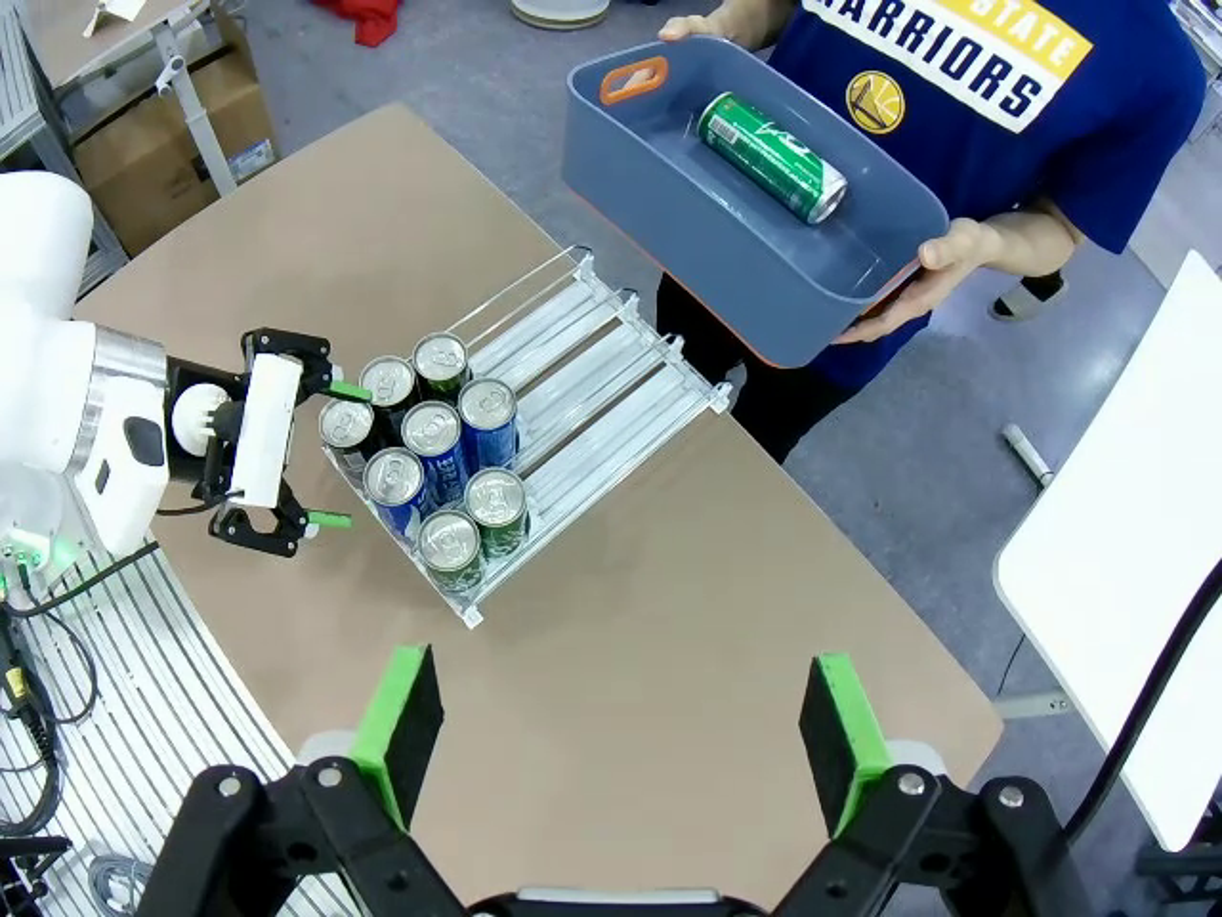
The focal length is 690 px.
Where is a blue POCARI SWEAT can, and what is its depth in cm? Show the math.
Location: (396, 491)
Edges: (371, 498), (426, 493)
Apparent size = √((426 − 371)² + (498 − 493)²) = 55 px
True size ≈ 4.7 cm
Distance = focal length × true size ÷ apparent size = 690 × 4.7 ÷ 55 = 59.0 cm
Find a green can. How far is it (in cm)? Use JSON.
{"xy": [736, 128], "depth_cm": 52.1}
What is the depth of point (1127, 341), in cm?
217.1
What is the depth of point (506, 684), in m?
0.644
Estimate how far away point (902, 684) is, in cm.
68.6
